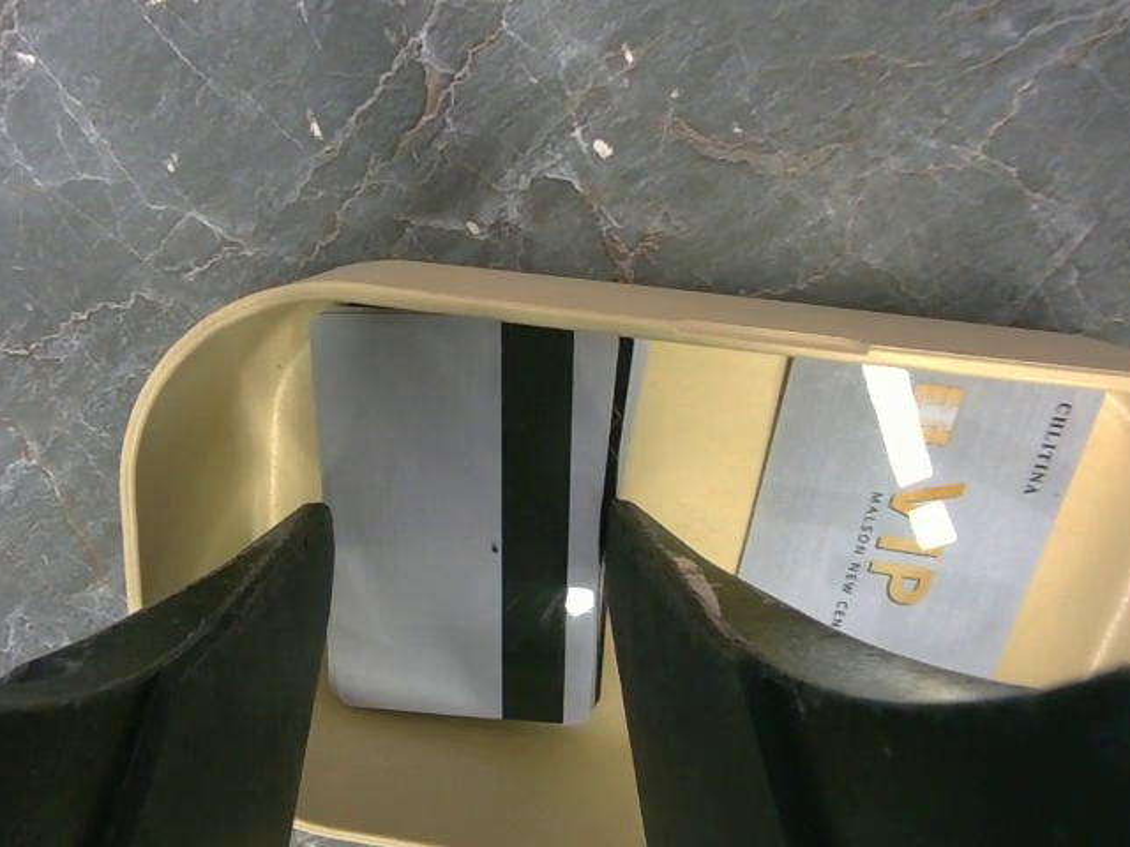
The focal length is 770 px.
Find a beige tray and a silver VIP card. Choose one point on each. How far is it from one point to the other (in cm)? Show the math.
Beige tray: at (415, 780), depth ≈ 15.0 cm
Silver VIP card: at (919, 459), depth ≈ 14.1 cm
Gap in the image plane ≈ 11.3 cm
Depth gap = 15.0 - 14.1 = 0.9 cm
Total distance = √(gap in the image plane² + depth gap²) = √(11.3² + 0.9²) = 11.3 cm
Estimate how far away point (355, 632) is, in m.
0.158
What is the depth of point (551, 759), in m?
0.157
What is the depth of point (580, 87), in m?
0.134
